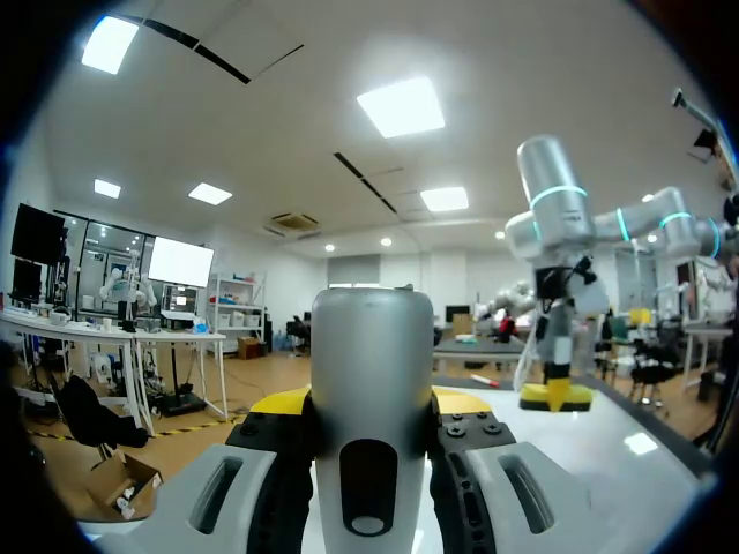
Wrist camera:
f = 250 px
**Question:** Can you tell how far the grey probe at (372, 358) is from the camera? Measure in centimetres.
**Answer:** 7.6

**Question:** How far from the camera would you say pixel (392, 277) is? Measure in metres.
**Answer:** 5.445

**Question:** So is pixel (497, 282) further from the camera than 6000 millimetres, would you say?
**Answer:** No

